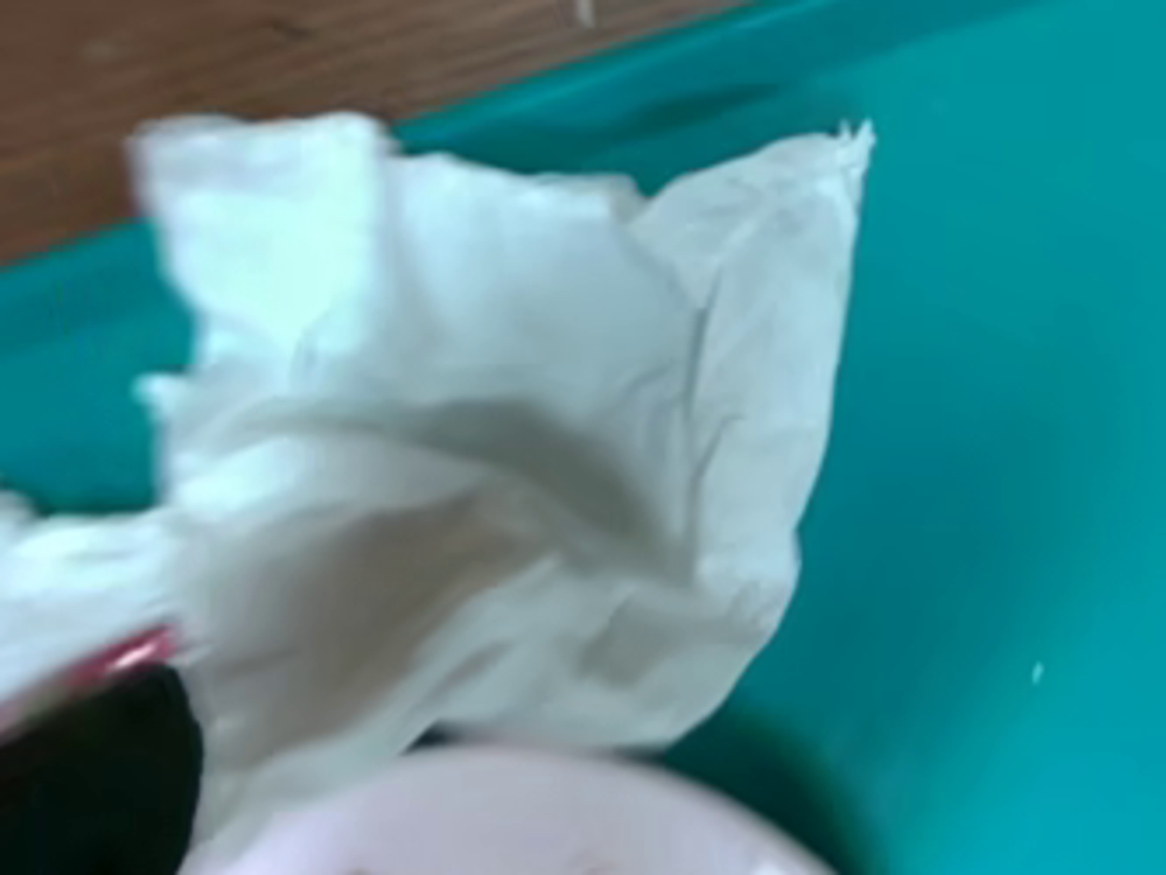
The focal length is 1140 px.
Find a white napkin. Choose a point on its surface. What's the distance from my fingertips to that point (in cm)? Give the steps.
Where the fingertips would meet: pixel (714, 729), depth ≈ 9.5 cm
White napkin: pixel (491, 421), depth ≈ 22.1 cm
Forward = object depth − fingertip depth = 22.1 − 9.5 = 12.6 cm
Right of the fingertips ≈ -4.4 cm
Down from the fingertips ≈ -1.5 cm
Straight-line distance = √(forward² + right² + down²) = √(12.6² + (-4.4)² + (-1.5)²) = 13.4 cm
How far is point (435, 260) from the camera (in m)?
0.21
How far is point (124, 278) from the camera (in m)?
0.23
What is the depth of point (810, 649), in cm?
23.9
